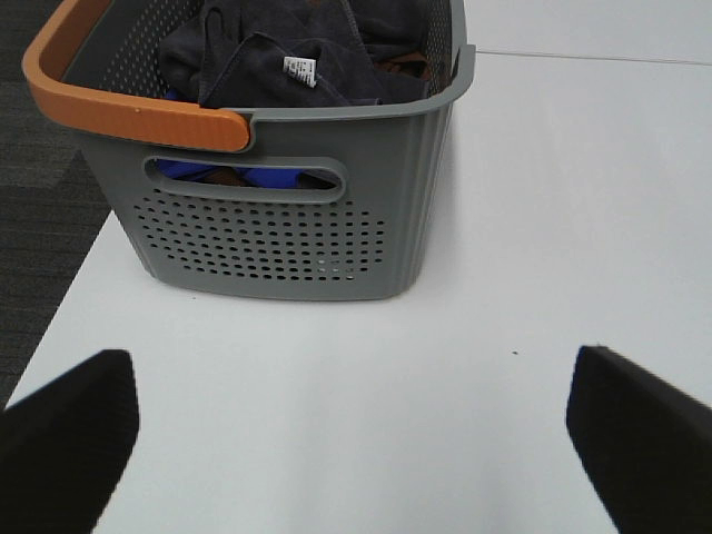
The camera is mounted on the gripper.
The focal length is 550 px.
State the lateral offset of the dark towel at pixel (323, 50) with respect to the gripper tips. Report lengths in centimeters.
2.1 left
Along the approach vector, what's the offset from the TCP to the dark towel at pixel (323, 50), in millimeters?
405
